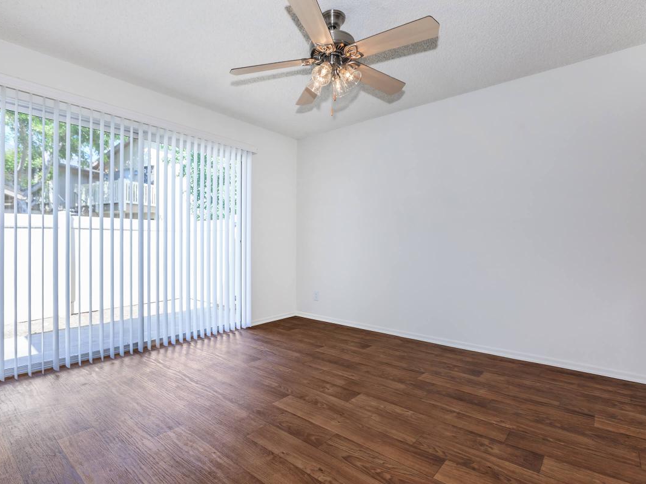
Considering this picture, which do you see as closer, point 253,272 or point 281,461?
point 281,461

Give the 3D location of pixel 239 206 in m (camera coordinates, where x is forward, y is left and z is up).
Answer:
(4.05, 1.06, 0.44)

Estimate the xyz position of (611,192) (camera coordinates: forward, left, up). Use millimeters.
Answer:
(2777, -2333, 404)

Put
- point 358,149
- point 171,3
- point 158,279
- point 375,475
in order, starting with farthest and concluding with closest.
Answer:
point 358,149 > point 158,279 > point 171,3 > point 375,475

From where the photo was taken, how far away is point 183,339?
11.4 ft

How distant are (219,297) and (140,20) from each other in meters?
2.74

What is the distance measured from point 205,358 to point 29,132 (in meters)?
2.35

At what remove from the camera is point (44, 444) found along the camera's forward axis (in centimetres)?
165

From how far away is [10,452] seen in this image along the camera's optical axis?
1.58 meters

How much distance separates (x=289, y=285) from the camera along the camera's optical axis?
480 centimetres

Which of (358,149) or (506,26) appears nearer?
(506,26)

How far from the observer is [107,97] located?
2.89m

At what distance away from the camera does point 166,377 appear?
252 centimetres

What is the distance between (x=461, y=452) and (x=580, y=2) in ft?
9.12

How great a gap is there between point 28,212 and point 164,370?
64.9 inches

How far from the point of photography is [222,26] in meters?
2.28

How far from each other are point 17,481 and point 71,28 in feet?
9.02

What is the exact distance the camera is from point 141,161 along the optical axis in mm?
3100

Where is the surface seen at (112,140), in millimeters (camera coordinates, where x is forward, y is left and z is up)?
(2902, 1933, 935)

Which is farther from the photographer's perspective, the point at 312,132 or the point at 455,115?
the point at 312,132

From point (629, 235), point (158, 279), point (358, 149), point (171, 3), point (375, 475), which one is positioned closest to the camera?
point (375, 475)

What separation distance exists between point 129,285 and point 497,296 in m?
3.53

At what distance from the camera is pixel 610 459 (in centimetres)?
171
